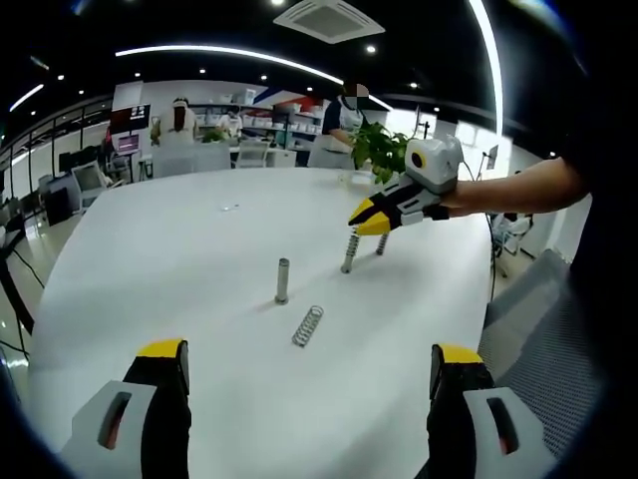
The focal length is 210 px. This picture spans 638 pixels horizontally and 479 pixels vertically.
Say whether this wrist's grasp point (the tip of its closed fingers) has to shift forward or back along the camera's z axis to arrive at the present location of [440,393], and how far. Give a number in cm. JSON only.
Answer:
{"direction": "back", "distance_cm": 5.3}

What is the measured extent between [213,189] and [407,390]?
747 millimetres

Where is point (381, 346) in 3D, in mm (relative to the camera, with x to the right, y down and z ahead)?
(70, 107, 202)

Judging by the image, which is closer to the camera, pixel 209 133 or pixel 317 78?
pixel 209 133

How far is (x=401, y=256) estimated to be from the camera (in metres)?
0.40

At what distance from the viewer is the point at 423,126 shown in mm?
2077

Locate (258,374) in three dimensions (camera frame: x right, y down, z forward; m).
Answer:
(-0.051, 0.112, 0.156)

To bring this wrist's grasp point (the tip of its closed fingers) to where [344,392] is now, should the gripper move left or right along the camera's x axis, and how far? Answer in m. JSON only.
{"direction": "right", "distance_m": 0.021}

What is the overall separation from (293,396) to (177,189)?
2.512 ft

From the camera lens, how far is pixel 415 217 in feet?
0.85

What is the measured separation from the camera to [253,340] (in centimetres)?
18.9

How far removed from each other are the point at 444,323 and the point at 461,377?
0.703ft

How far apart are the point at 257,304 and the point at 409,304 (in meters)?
0.20

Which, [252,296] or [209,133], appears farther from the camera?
[209,133]

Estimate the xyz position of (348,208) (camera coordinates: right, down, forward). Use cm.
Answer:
(9.9, -12.1, 63.7)

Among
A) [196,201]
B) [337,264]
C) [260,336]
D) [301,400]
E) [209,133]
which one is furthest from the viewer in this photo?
[209,133]

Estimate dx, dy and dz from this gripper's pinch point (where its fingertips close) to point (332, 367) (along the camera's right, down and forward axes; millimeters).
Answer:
(12, 54, 59)

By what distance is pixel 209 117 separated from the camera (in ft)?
11.55

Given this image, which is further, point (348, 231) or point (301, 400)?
point (348, 231)

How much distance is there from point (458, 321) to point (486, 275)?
0.795 ft

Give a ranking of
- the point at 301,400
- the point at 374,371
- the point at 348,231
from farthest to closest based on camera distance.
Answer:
1. the point at 348,231
2. the point at 374,371
3. the point at 301,400

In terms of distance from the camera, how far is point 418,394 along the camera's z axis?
0.15 metres

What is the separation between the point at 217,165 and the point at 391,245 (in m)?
1.04

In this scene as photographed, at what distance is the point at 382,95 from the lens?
13.651 feet

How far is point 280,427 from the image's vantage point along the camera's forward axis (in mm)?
115

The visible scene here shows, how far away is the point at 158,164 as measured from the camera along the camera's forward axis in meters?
0.79

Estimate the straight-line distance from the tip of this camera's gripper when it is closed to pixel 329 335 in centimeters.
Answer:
10.1
